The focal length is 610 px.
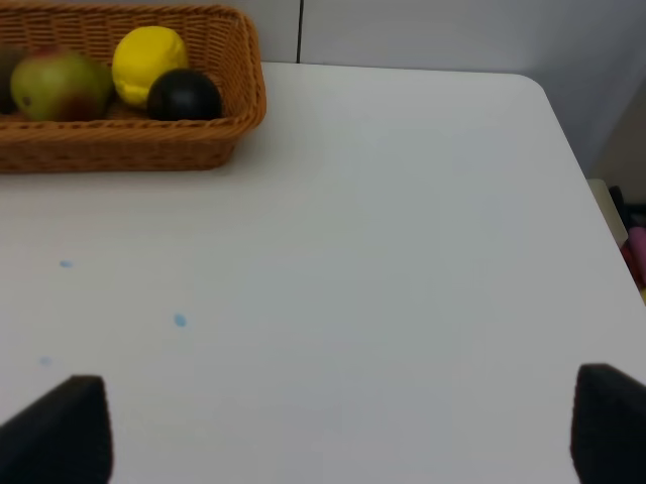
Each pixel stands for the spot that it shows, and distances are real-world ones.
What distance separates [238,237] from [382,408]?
18.5cm

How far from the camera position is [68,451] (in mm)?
102

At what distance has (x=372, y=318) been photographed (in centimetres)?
46.0

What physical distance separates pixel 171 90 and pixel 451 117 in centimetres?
29.4

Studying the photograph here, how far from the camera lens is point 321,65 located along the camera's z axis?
0.690 meters

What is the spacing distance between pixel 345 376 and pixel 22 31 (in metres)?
0.452

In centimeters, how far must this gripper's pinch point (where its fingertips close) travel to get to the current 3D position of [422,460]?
29.4

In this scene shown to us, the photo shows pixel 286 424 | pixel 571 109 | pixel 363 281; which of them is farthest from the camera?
pixel 571 109

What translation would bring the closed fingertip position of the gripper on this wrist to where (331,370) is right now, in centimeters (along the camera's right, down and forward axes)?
(0.2, 5.7, 30.6)

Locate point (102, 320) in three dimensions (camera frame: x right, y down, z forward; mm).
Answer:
(-158, 53, 439)

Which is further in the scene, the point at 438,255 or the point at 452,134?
the point at 452,134

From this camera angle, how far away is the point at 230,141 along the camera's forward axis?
516 millimetres

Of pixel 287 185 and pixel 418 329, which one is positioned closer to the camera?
pixel 418 329

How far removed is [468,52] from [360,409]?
445mm

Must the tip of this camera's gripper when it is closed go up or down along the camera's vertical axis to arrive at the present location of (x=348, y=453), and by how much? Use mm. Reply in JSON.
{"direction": "down", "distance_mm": 101}

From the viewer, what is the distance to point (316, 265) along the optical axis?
0.489 meters

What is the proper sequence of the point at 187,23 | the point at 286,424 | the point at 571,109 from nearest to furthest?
the point at 286,424
the point at 187,23
the point at 571,109

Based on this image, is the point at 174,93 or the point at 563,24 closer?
the point at 174,93

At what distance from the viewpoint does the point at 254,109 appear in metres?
0.514

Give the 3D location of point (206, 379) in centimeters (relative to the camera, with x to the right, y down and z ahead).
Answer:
(-7.9, 9.1, 41.4)

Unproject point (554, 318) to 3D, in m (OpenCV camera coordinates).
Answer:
(0.179, 0.056, 0.473)

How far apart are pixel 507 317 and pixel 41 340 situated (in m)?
0.339

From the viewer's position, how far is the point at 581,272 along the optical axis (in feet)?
1.665

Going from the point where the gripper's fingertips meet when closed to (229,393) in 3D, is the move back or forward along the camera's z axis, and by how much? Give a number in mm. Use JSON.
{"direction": "forward", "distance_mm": 289}

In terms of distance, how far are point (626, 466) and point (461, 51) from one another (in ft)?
2.099

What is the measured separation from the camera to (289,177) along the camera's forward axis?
558 millimetres

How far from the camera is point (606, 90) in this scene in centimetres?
71.9
